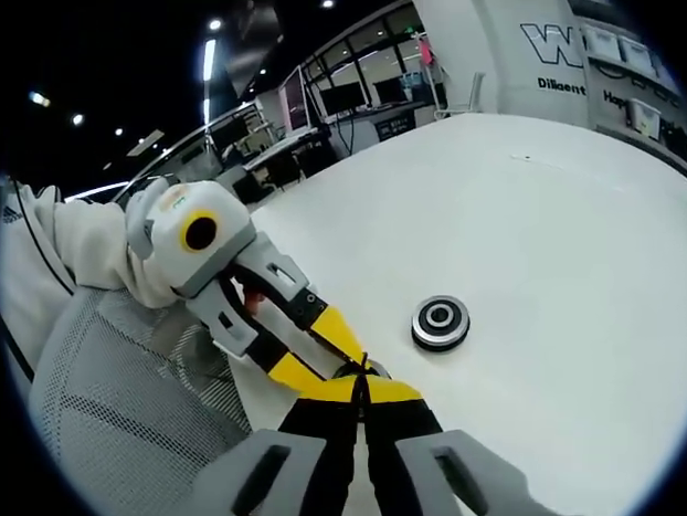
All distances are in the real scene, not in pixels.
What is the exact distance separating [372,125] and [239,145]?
245.7 cm

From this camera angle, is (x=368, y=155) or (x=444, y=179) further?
(x=368, y=155)

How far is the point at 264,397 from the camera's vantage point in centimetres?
16.6

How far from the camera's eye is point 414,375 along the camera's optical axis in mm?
143

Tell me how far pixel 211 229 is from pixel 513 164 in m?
0.47

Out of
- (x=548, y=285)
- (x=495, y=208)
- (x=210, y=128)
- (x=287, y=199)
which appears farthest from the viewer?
(x=210, y=128)

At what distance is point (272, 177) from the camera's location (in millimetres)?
3528

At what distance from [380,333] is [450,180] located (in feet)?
0.95

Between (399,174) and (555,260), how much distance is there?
335mm

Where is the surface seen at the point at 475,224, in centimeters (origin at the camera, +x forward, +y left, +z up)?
(23.9, -15.2, 4.0)

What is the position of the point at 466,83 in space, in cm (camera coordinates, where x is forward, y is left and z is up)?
(156.4, -116.2, 171.9)

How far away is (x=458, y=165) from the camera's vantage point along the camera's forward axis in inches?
15.03

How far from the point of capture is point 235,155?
128.62 inches

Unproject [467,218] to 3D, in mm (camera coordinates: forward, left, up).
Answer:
(253, -150, 50)

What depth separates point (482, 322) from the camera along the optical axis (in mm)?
151

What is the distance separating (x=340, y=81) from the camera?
11.815 feet

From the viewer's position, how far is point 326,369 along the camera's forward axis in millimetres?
171

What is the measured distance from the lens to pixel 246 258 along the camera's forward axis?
0.540ft

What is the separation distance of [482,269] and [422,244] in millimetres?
74

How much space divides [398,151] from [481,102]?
5.319 feet

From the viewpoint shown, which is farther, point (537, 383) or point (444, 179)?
point (444, 179)

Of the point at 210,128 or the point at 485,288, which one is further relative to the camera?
the point at 210,128

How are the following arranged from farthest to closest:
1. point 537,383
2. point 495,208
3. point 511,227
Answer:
point 495,208 > point 511,227 > point 537,383
